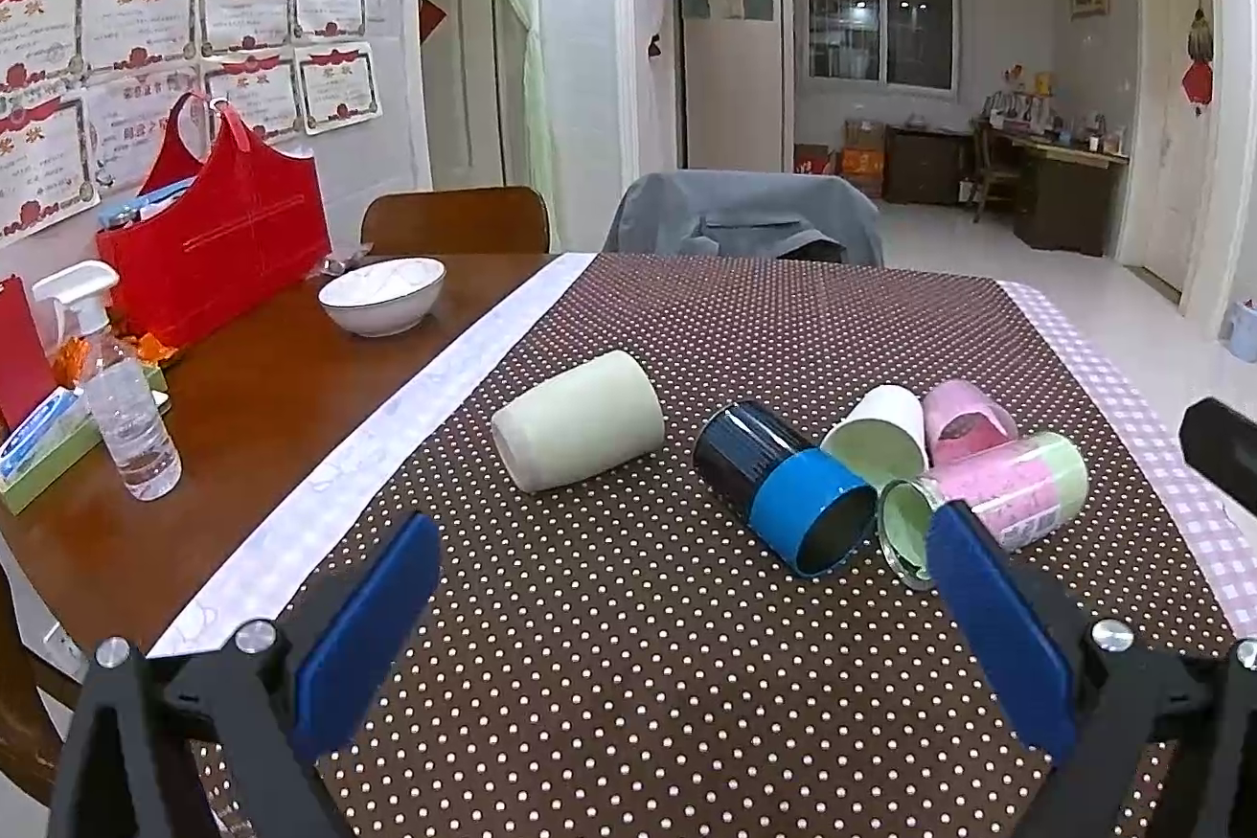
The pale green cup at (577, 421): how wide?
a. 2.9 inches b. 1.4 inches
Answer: a
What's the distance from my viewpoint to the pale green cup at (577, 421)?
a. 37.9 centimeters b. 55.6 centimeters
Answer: a
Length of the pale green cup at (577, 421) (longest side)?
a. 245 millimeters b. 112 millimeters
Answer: b
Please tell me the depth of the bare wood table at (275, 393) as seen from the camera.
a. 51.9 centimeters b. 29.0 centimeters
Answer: a
